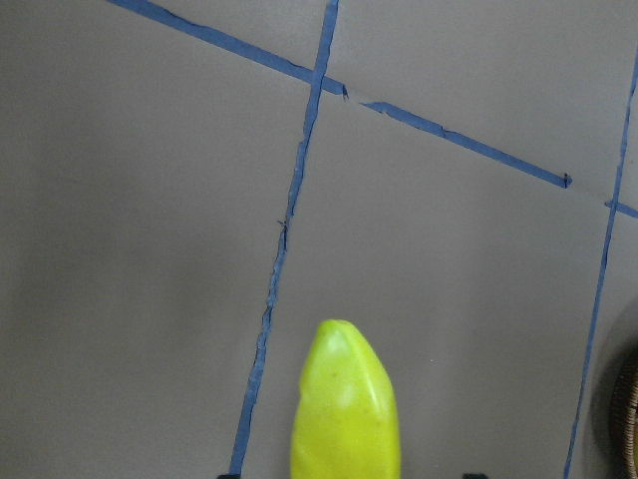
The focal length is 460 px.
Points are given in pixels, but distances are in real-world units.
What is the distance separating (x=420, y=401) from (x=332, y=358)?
0.997 ft

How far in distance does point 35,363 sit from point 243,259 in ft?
0.45

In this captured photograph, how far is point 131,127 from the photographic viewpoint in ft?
0.94

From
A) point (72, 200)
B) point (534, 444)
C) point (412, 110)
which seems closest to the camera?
point (72, 200)

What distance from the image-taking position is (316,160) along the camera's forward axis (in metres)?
0.35

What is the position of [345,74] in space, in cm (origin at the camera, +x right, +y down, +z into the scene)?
(2.0, -12.8, 35.5)

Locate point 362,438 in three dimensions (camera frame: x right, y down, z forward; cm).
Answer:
(1.2, 5.5, 13.0)

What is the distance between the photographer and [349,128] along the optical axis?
0.36 meters

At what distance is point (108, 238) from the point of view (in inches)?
11.17

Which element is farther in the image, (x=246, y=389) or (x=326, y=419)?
(x=246, y=389)

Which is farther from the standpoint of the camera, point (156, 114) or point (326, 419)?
point (156, 114)

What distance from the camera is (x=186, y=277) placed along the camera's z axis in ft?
1.01

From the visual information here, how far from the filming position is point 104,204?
28.1 cm

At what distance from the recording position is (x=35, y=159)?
0.863 feet

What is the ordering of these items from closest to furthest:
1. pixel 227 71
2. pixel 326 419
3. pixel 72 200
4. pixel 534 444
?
pixel 326 419, pixel 72 200, pixel 227 71, pixel 534 444

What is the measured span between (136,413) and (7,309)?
9.9 cm

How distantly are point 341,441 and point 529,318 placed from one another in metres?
0.40

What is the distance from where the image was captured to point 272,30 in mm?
326

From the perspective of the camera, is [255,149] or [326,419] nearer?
[326,419]

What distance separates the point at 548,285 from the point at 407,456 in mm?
229

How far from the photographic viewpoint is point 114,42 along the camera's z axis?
0.28m

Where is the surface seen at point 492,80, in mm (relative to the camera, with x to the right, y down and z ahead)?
(160, -150, 428)

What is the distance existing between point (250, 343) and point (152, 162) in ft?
0.46
